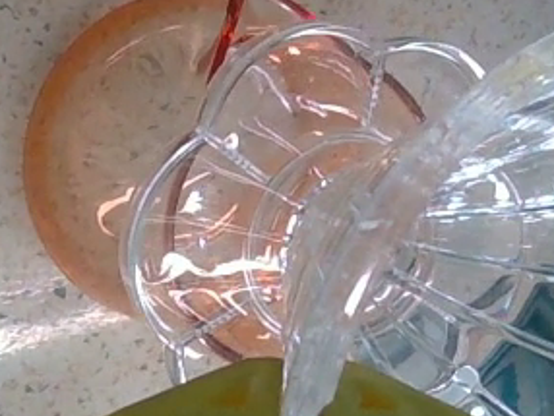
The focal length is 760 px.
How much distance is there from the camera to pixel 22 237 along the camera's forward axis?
231 millimetres

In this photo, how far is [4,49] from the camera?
0.706ft

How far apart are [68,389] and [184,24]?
12.3 cm

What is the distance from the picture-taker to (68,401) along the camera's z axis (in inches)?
9.90

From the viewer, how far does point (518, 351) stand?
0.527ft

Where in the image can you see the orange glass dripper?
(101,186)

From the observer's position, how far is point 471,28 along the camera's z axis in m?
0.292

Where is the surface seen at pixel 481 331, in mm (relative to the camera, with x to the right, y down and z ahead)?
(43, 26, 162)

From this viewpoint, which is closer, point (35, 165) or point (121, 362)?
point (35, 165)

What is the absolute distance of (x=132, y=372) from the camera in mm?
259

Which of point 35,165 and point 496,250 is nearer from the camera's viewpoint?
point 496,250

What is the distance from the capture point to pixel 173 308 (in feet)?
0.614

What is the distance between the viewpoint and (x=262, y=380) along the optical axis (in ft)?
0.279

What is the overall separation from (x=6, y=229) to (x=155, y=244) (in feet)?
0.235

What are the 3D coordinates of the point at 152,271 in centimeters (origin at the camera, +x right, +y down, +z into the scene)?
(-3.0, 1.5, 18.3)

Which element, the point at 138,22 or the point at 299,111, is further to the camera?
the point at 138,22

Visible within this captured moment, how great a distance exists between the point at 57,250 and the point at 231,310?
74 mm

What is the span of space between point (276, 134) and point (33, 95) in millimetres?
88
